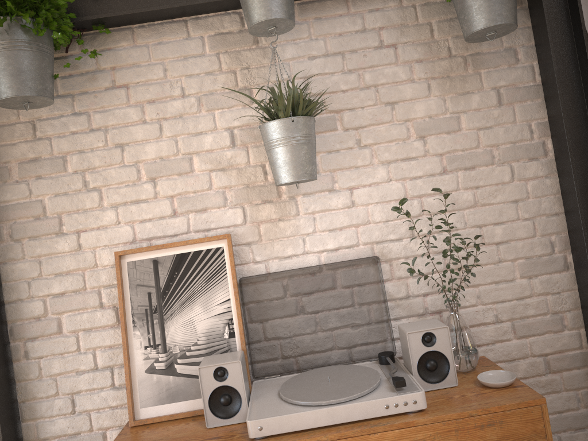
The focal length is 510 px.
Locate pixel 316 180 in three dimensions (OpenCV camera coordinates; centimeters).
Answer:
(8, -7, 186)

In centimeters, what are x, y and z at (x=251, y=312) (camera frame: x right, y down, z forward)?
(-15, 41, 182)

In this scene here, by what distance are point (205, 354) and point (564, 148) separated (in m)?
1.45

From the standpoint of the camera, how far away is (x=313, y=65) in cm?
188

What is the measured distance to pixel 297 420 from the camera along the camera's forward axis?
55.7 inches

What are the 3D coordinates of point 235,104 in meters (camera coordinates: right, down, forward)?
(-0.21, -0.35, 1.87)

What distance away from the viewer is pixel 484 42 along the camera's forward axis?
1.90 metres

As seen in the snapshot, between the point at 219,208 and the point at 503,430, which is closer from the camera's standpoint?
the point at 503,430

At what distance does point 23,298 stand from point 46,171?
46cm

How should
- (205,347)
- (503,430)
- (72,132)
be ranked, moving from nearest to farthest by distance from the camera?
(503,430), (205,347), (72,132)

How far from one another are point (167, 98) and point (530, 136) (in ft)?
4.42

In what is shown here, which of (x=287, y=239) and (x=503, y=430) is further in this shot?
(x=287, y=239)

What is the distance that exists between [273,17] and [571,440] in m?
1.83

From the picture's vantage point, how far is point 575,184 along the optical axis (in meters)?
1.79

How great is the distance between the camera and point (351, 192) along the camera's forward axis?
187cm

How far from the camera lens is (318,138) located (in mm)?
1870

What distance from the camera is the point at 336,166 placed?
1.87m

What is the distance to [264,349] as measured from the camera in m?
1.81

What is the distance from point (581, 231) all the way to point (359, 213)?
78 cm

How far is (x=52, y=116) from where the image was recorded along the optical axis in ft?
6.07

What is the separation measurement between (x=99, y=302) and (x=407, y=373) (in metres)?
1.10

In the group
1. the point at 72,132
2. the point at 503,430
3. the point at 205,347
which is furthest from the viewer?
the point at 72,132

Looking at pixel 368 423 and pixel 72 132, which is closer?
pixel 368 423
